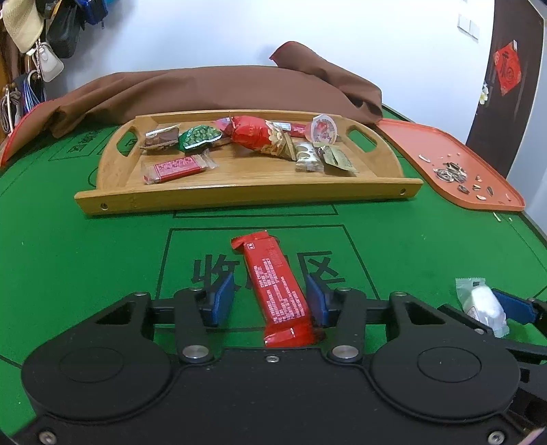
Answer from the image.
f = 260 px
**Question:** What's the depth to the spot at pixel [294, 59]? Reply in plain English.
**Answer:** Maybe 63.0cm.

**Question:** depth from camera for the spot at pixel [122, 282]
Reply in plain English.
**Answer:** Its depth is about 16.0cm.

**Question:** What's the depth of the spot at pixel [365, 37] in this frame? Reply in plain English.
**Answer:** Its depth is about 80.2cm.

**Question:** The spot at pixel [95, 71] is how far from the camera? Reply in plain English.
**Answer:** The camera is 73.5cm from the spot at pixel [95, 71].

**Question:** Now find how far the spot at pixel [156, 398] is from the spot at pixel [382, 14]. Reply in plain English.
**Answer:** 120.9cm or so.

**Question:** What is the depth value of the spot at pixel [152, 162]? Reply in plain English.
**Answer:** It's 27.9cm away.

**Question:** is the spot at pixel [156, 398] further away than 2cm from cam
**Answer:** yes

